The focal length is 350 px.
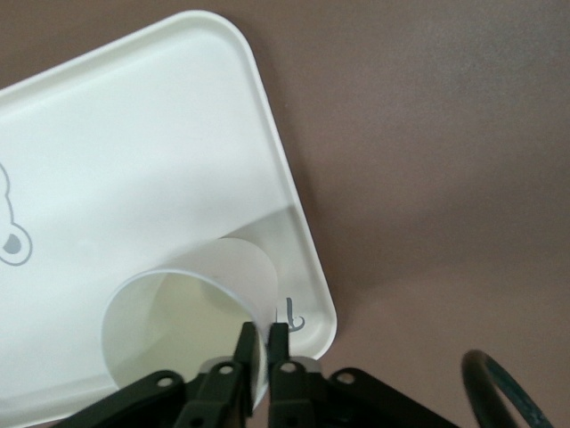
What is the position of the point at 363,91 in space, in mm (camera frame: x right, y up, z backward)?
(43, 70, -193)

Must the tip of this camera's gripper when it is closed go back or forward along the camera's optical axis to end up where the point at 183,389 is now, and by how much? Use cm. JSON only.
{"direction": "back", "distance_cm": 5.3}

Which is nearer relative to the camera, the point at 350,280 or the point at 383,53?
the point at 383,53

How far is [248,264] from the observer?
0.589 ft

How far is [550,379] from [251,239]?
0.211 metres

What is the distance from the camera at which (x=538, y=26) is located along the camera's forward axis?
0.178m

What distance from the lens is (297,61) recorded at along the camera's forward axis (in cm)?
19.4

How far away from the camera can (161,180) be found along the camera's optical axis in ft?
0.694

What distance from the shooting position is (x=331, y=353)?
0.231 metres

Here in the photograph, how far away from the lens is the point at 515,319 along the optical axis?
8.37 inches

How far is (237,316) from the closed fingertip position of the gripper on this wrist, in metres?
0.064

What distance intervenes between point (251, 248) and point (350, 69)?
0.117 meters

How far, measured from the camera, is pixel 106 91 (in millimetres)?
203

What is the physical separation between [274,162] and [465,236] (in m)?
0.122

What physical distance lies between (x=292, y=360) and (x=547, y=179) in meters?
0.177

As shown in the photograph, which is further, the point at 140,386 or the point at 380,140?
the point at 380,140

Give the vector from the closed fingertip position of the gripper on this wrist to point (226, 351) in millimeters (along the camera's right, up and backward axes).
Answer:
(-24, -20, -36)

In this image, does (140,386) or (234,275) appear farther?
(234,275)

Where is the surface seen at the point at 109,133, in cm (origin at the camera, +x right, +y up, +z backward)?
(-10.8, 5.0, -20.8)

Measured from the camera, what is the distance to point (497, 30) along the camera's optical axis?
0.180 m

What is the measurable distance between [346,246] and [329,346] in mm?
71

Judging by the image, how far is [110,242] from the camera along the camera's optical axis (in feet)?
0.739

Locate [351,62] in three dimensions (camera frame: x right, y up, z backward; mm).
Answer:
(36, 85, -191)

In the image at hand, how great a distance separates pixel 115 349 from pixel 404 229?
0.547 feet

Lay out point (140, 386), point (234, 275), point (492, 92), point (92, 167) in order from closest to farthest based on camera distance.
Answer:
point (140, 386), point (234, 275), point (492, 92), point (92, 167)

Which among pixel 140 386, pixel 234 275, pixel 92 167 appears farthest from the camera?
pixel 92 167

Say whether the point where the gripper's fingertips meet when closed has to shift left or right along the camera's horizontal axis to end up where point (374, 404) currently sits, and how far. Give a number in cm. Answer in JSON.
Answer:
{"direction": "right", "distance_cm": 3.5}
